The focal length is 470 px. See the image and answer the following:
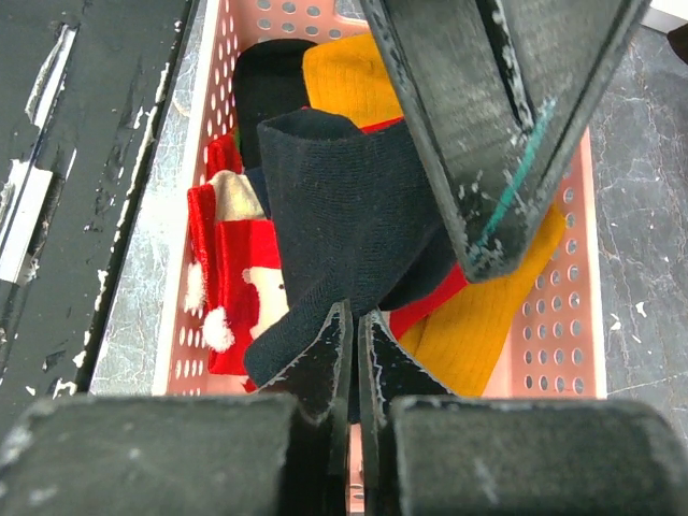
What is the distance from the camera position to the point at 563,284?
25.4 cm

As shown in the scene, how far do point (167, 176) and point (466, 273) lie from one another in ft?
0.809

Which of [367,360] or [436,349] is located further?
[436,349]

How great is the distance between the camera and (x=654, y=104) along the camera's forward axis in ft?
1.200

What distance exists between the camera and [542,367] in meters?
0.266

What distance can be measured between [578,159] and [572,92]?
178mm

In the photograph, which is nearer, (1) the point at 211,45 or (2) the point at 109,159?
(1) the point at 211,45

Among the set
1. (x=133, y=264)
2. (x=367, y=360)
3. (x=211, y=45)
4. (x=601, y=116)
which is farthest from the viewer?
(x=601, y=116)

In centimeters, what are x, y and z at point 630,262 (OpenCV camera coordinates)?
(21.2, 0.4, 33.3)

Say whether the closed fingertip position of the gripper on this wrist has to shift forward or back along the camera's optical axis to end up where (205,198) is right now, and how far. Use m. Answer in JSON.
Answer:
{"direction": "forward", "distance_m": 0.064}

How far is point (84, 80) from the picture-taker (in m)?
0.305

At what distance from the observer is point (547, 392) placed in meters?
0.258

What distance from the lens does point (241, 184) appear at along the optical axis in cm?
24.6

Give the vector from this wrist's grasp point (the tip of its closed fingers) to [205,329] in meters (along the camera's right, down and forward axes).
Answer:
(-0.068, 0.016, 0.069)

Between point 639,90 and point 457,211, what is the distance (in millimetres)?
362

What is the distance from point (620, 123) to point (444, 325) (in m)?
0.244

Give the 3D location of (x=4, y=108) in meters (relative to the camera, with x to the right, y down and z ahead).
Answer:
(-0.209, -0.093, 0.293)

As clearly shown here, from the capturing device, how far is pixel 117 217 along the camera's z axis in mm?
292

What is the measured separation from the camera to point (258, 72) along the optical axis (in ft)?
0.951

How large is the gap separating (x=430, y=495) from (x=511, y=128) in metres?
0.086

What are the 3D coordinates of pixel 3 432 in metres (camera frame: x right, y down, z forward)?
(-0.185, 0.095, 0.258)

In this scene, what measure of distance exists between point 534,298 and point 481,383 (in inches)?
2.68

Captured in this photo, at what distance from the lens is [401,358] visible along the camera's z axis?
0.096 m

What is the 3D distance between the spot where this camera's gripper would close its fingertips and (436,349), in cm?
11.4

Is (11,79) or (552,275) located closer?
(552,275)

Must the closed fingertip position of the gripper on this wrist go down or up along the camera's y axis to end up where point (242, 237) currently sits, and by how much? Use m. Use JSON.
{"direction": "up", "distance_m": 0.028}

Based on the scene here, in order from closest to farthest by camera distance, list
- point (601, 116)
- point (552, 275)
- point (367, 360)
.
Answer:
point (367, 360) → point (552, 275) → point (601, 116)
